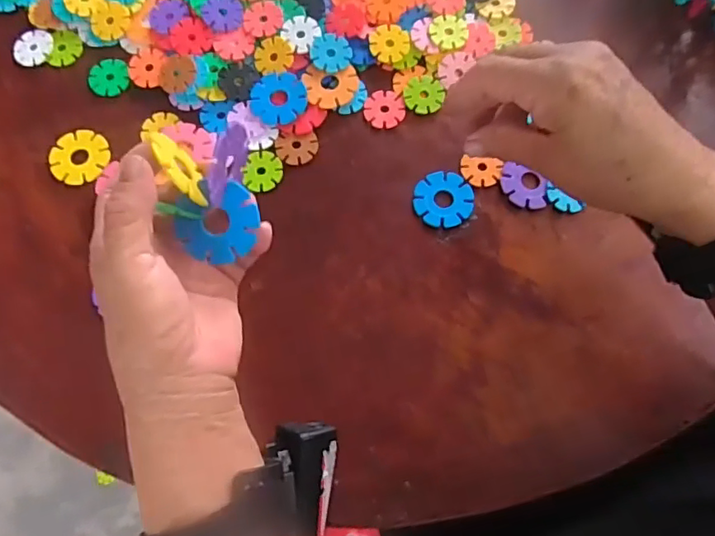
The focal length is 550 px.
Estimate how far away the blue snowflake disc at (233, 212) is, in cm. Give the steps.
Opposite edges: (185, 251), (258, 205)
Real size ~ 4.4 cm
Size in the image = sqrt((258 - 185)**2 + (251 - 205)**2) = 86 px
Depth = focal length * real size / size in the image = 550 * 4.4 / 86 = 28.1 cm
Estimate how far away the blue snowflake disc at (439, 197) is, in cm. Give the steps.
Opposite edges: (411, 200), (474, 200)
Real size ~ 4.6 cm
Size in the image = 474 - 411 = 63 px
Depth = focal length * real size / size in the image = 550 * 4.6 / 63 = 40.2 cm
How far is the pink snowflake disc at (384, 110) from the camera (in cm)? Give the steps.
Opposite edges: (362, 111), (406, 111)
Real size ~ 3.4 cm
Size in the image = 406 - 362 = 44 px
Depth = focal length * real size / size in the image = 550 * 3.4 / 44 = 42.5 cm
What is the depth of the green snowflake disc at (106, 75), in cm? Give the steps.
Opposite edges: (87, 78), (130, 78)
Real size ~ 3.4 cm
Size in the image = 130 - 87 = 43 px
Depth = focal length * real size / size in the image = 550 * 3.4 / 43 = 43.5 cm
